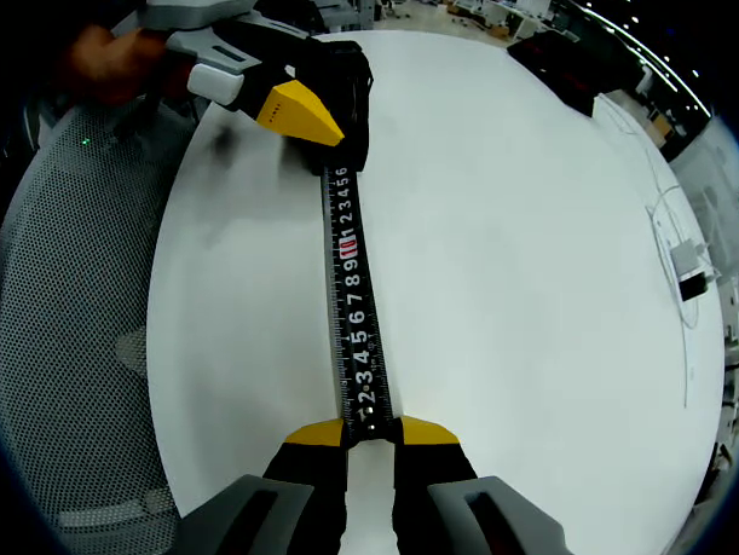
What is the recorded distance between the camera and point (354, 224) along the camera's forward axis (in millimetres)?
143

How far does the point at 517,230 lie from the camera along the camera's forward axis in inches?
6.38

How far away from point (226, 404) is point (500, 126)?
1.074ft

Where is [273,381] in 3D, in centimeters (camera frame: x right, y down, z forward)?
(-5.4, 5.8, 12.8)

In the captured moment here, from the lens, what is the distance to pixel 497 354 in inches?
5.28

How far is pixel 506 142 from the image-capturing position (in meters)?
0.195

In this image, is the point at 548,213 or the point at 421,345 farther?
the point at 548,213

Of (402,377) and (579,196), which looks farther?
(579,196)

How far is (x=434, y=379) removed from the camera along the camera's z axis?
130 mm

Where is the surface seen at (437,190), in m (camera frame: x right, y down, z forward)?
(0.048, -0.062, 0.171)

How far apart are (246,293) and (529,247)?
0.194m

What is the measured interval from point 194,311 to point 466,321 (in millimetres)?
173

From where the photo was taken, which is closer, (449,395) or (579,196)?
(449,395)

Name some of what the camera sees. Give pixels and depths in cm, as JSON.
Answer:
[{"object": "dark matt blade", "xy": [351, 301], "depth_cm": 12.3}]

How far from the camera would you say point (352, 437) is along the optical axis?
0.324 feet

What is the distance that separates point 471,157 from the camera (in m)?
0.184

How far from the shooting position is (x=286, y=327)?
139 mm

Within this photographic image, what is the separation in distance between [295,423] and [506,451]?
12.8 centimetres
